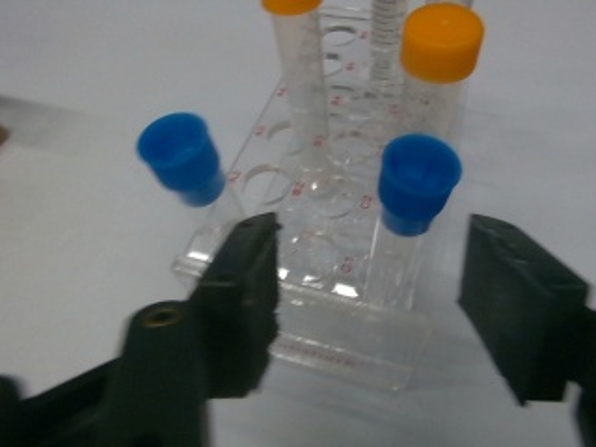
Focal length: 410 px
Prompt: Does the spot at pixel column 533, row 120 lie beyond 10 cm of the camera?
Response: yes

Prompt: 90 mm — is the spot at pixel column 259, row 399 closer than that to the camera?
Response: no

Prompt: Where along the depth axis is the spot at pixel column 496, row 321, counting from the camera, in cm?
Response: about 7.9 cm

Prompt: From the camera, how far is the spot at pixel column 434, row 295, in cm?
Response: about 18.6 cm

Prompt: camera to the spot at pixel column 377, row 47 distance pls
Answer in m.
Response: about 0.184 m

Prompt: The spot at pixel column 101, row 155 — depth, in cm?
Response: about 26.3 cm

